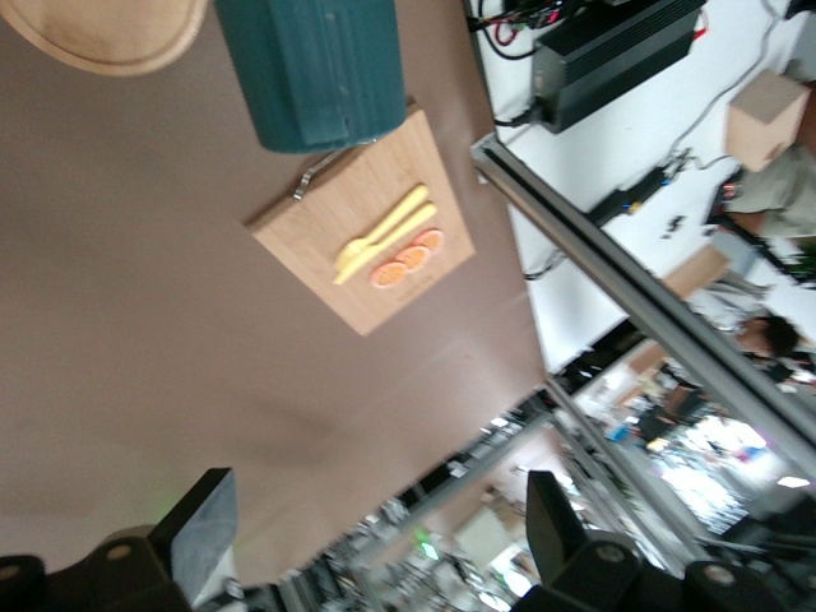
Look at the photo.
(1) Which gripper-frame move puts the fingers right at the cup at (320, 65) (centimetres)? No need to be exact. Tell me briefly.
Solution: 2 cm left, 15 cm up and 4 cm forward, gripper frame.
